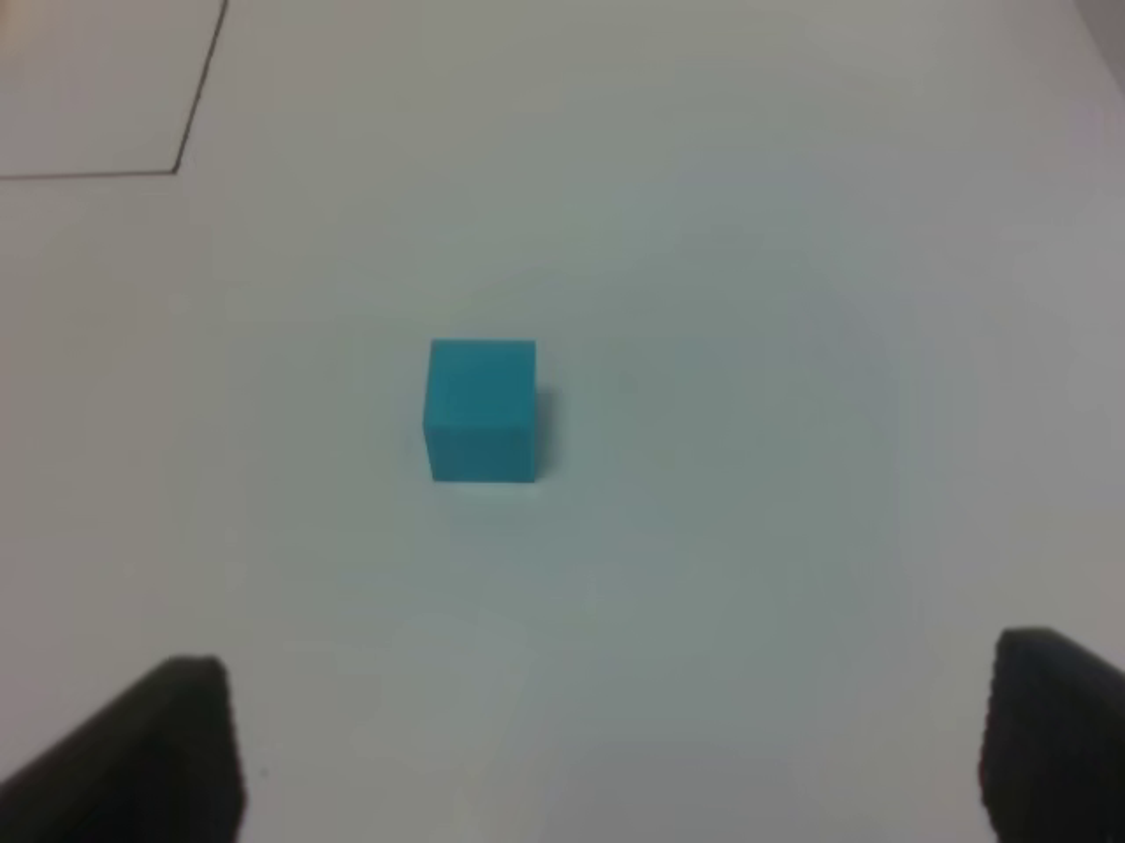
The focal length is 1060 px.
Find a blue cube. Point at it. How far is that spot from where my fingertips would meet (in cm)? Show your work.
Where the fingertips would meet: at (599, 700), depth ~ 12.0 cm
Blue cube: at (484, 410), depth ~ 35.8 cm
Forward = object depth - fingertip depth = 35.8 - 12.0 = 23.8 cm
Right of the fingertips ~ -3.0 cm
Down from the fingertips ~ -3.7 cm
Total distance = sqrt(forward**2 + right**2 + down**2) = sqrt(23.8**2 + (-3.0)**2 + (-3.7)**2) = 24.3 cm
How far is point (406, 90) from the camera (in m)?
0.551
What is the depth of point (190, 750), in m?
0.106
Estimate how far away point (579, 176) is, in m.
0.503
